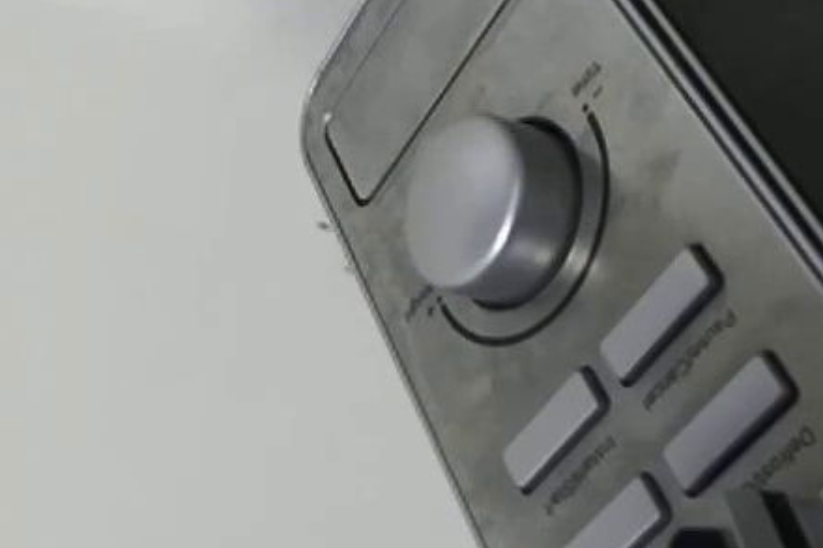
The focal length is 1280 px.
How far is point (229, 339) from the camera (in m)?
0.348
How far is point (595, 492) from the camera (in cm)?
20.0
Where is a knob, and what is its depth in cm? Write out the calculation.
Pixel: (489, 212)
Opposite edges: (480, 308), (504, 119)
Apparent size = sqrt((504 - 480)^2 + (308 - 119)^2) = 191 px
Actual size ≈ 3.1 cm
Distance = focal length * actual size / apparent size = 1280 * 3.1 / 191 = 20.8 cm
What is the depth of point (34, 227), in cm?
29.4
